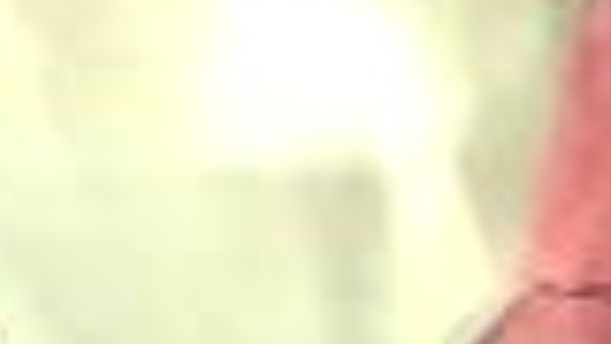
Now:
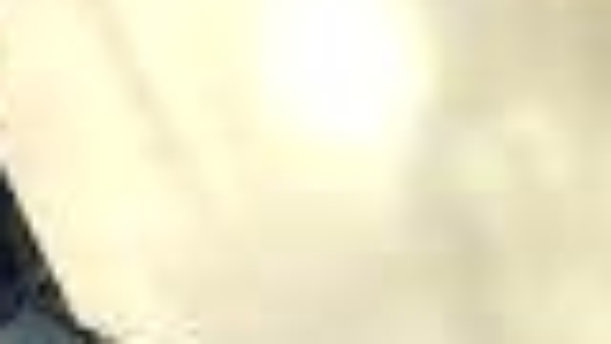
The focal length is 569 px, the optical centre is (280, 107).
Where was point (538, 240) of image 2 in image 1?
out of view
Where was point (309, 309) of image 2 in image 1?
out of view
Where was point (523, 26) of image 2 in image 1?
out of view
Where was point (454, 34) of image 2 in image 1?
out of view
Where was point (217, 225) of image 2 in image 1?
out of view
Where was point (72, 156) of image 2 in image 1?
out of view
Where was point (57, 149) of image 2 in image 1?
out of view
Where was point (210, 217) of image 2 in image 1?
out of view
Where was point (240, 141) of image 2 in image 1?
out of view
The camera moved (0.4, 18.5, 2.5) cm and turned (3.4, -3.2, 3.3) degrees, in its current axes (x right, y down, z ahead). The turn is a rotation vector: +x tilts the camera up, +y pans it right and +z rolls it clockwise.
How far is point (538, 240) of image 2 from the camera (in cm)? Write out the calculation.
In image 1: out of view, so can't triangulate
Depth by eye ≈ 20.1 cm
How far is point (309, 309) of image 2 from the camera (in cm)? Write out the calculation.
In image 1: out of view, so can't triangulate
Depth by eye ≈ 24.7 cm
